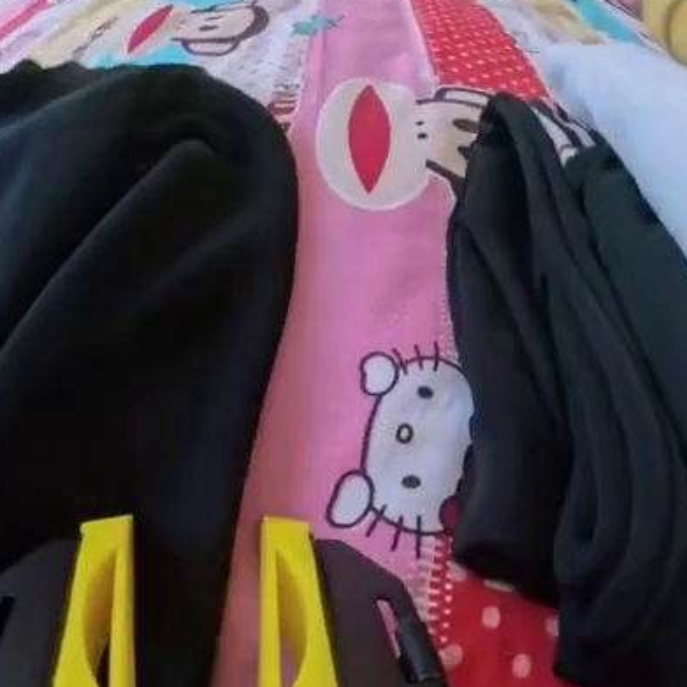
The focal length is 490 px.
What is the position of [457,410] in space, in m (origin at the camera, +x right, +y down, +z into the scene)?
(0.050, 0.027, 0.221)

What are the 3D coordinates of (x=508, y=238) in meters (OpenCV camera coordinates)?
(0.090, -0.061, 0.278)

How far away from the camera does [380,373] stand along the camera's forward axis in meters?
0.23

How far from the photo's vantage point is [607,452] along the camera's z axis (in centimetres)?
15.7

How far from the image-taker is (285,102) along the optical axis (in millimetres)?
425

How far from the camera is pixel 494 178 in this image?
32.0 centimetres

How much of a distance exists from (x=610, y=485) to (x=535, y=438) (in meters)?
0.05

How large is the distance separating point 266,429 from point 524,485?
104 millimetres

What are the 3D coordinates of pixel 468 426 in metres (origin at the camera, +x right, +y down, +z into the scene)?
(0.055, 0.033, 0.218)

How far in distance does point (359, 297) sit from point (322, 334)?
0.106ft

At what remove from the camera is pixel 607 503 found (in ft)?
0.48

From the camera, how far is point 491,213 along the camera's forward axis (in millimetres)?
294

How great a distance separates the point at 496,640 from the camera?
0.16 metres

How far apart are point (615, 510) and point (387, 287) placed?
15.8cm

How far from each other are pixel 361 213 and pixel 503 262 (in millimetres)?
91

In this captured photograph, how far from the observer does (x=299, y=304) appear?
0.823ft

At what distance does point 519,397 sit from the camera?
0.21 m

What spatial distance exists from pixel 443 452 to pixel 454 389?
0.03m
